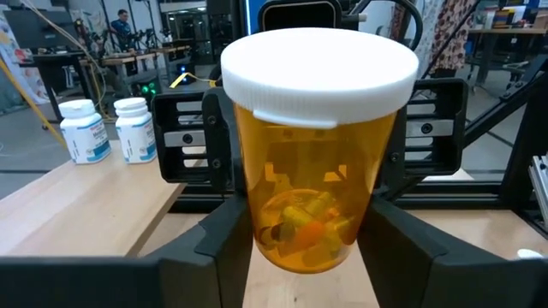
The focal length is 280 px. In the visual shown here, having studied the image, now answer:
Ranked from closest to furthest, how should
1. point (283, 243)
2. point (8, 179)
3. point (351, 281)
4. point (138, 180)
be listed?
point (283, 243) < point (138, 180) < point (351, 281) < point (8, 179)

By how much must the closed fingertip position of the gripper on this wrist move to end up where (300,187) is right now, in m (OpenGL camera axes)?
(-0.004, 0.011, 0.036)

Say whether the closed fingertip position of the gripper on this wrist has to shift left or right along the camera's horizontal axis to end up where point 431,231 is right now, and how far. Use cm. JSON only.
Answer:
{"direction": "right", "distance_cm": 2.9}

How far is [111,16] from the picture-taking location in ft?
14.171

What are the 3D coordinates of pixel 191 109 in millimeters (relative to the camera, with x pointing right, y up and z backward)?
(-54, 30, -176)

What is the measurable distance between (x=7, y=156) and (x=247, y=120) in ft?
13.179

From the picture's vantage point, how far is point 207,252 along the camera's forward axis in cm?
6.1

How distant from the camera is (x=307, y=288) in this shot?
359mm

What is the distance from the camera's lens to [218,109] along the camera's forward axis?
0.151m

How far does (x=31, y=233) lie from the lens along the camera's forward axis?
9.96 inches

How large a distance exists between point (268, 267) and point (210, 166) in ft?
0.930

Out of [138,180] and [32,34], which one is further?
[32,34]

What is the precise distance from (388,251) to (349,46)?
56mm

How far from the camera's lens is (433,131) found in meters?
0.158

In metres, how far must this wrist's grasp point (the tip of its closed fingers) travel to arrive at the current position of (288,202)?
0.033

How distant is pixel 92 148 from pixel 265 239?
1.273 feet

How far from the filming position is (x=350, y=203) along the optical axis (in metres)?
0.078

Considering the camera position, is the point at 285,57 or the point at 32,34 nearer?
the point at 285,57

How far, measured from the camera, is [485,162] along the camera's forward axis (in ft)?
8.059

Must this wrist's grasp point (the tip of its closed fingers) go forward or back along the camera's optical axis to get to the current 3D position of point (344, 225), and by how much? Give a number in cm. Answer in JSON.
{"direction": "back", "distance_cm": 2.6}

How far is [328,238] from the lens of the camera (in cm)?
8.5

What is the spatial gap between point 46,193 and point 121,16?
5.181 meters

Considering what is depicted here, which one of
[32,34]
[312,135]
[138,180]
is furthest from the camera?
[32,34]

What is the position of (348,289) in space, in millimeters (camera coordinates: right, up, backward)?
(92, -171, -355)

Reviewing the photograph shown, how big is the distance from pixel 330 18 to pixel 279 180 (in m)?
0.132

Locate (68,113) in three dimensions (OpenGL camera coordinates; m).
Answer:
(-0.276, 0.058, -0.365)

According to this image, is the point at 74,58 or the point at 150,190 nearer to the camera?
the point at 150,190
